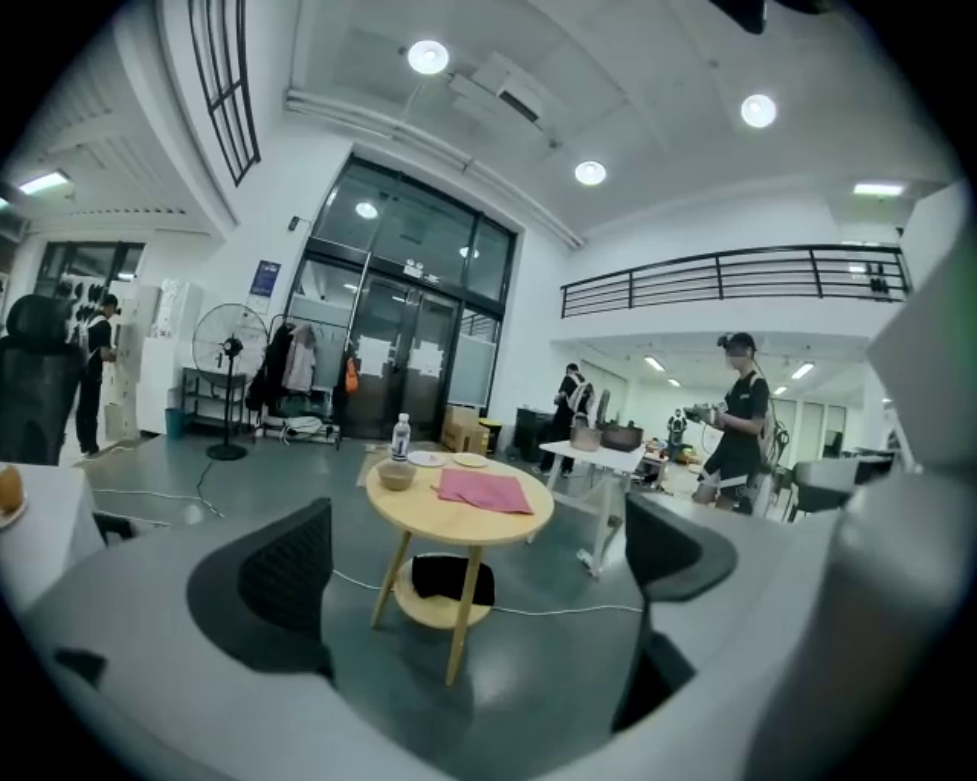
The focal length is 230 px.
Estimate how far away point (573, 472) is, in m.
3.379
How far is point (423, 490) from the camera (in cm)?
61.7
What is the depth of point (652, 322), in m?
3.162
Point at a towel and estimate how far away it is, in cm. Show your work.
Pixel: (490, 491)
Edge pixels: (440, 484), (523, 497)
Size in pixels = √((523 − 440)² + (497 − 484)²) = 84 px
Real size ≈ 26.0 cm
Distance from the camera = focal length × real size ÷ size in pixels = 230 × 26.0 ÷ 84 = 71.2 cm
